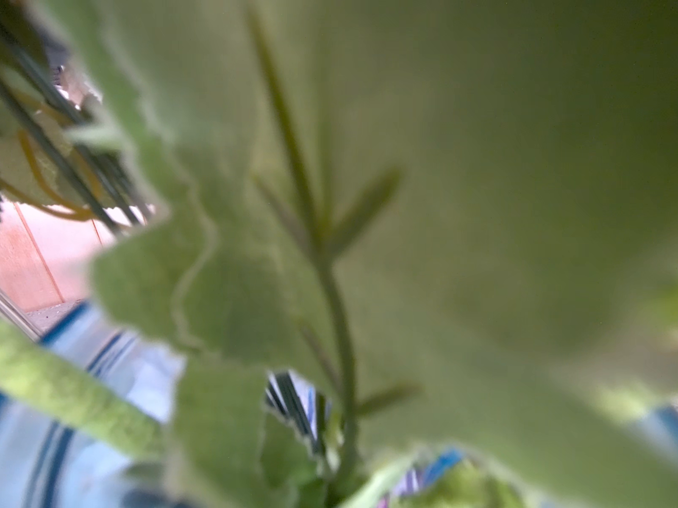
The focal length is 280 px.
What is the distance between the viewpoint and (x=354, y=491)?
0.202ft

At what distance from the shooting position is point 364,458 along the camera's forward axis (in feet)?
0.202

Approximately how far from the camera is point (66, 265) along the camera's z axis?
1.293 ft

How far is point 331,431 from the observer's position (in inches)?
3.06

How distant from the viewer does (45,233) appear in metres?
0.370

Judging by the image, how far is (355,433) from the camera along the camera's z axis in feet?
0.209

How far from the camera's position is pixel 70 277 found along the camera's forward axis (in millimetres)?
401

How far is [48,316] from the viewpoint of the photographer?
0.363 m
